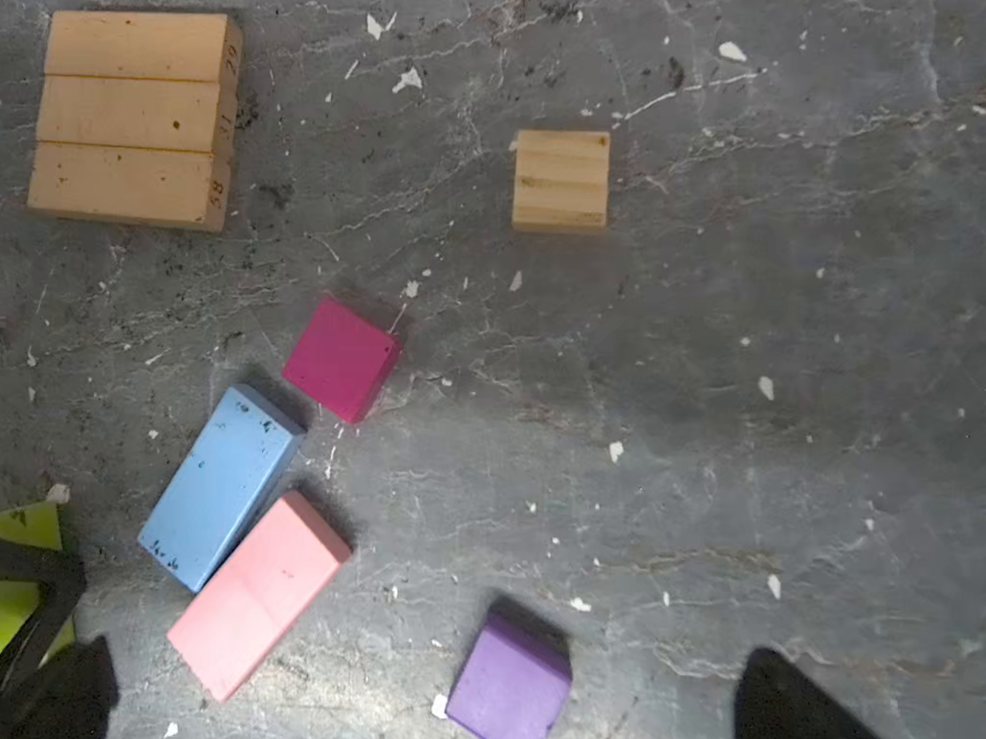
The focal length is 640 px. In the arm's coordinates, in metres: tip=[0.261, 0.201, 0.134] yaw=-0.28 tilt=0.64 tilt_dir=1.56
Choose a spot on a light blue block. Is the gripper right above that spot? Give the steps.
Light blue block: pixel (208, 505)
Where the gripper would land: (490, 524)
Gap right in the picture: about -0.093 m
Gap up in the picture: about 0.006 m
Picture right, in the arm's axes = (cos(yaw), sin(yaw)) = (cos(-0.28), sin(-0.28)) = (0.961, -0.276)
Picture up, in the arm's axes = (-sin(yaw), cos(yaw)) = (0.276, 0.961)
Move = gap right * picture right + gap up * picture up = -0.093 * (0.961, -0.276) + 0.006 * (0.276, 0.961) = (-0.088, 0.031) m
New position = tip + move = (0.261, 0.201) + (-0.088, 0.031) = (0.173, 0.232) m
Distance to move = sqrt((-0.088)^2 + 0.031^2) = 0.093 m
Lined up (within 0.02 m)? 0.093 >= 0.02, so no
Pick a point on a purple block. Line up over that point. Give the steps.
Purple block: pixel (508, 696)
Where the gripper would land: (490, 524)
Gap right in the picture: about 0.006 m
Gap up in the picture: about -0.044 m
Picture right, in the arm's axes = (cos(yaw), sin(yaw)) = (cos(-0.28), sin(-0.28)) = (0.961, -0.276)
Picture up, in the arm's axes = (-sin(yaw), cos(yaw)) = (0.276, 0.961)
Move = gap right * picture right + gap up * picture up = 0.006 * (0.961, -0.276) + (-0.044) * (0.276, 0.961) = (-0.006, -0.044) m
New position = tip + move = (0.261, 0.201) + (-0.006, -0.044) = (0.255, 0.157) m
Distance to move = sqrt((-0.006)^2 + (-0.044)^2) = 0.044 m
Lined up to begin with (within 0.02 m)? 0.044 >= 0.02, so no
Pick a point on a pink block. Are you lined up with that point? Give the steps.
Pink block: pixel (292, 553)
Where the gripper would land: (490, 524)
Gap right in the picture: about -0.064 m
Gap up in the picture: about -0.007 m
Picture right, in the arm's axes = (cos(yaw), sin(yaw)) = (cos(-0.28), sin(-0.28)) = (0.961, -0.276)
Picture up, in the arm's axes = (-sin(yaw), cos(yaw)) = (0.276, 0.961)
Move = gap right * picture right + gap up * picture up = -0.064 * (0.961, -0.276) + (-0.007) * (0.276, 0.961) = (-0.063, 0.011) m
New position = tip + move = (0.261, 0.201) + (-0.063, 0.011) = (0.198, 0.212) m
Distance to move = sqrt((-0.063)^2 + 0.011^2) = 0.064 m
Lined up (within 0.02 m)? 0.064 >= 0.02, so no
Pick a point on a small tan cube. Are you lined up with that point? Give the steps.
Small tan cube: pixel (559, 178)
Where the gripper would land: (490, 524)
Gap right in the picture: about 0.027 m
Gap up in the picture: about 0.106 m
Picture right, in the arm's axes = (cos(yaw), sin(yaw)) = (cos(-0.28), sin(-0.28)) = (0.961, -0.276)
Picture up, in the arm's axes = (-sin(yaw), cos(yaw)) = (0.276, 0.961)
Move = gap right * picture right + gap up * picture up = 0.027 * (0.961, -0.276) + 0.106 * (0.276, 0.961) = (0.055, 0.094) m
New position = tip + move = (0.261, 0.201) + (0.055, 0.094) = (0.316, 0.295) m
Distance to move = sqrt(0.055^2 + 0.094^2) = 0.109 m
Lined up (within 0.02 m)? 0.109 >= 0.02, so no
